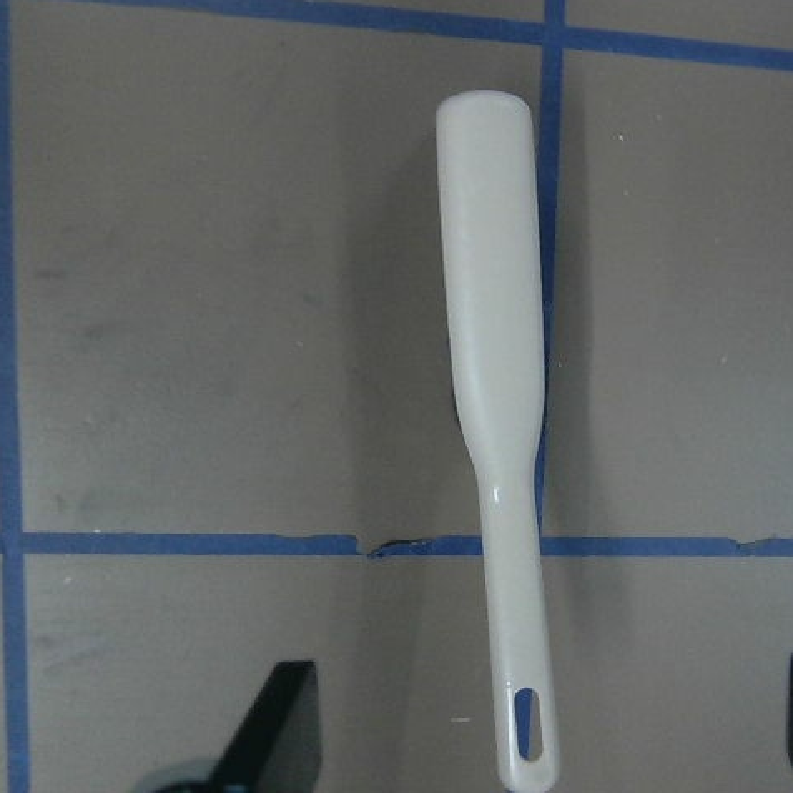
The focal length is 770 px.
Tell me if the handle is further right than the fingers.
No.
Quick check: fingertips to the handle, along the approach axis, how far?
Approximately 162 mm.
